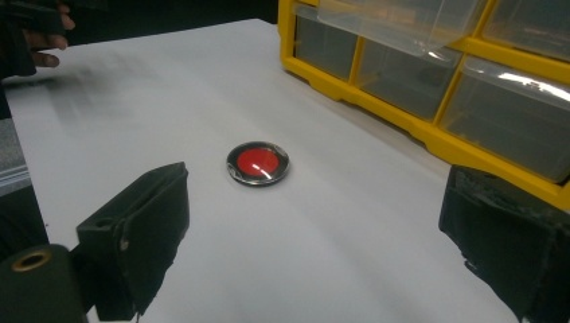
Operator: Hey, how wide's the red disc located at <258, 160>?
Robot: It measures about 40 mm.
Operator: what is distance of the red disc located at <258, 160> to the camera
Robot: It's roughly 288 mm from the lens.
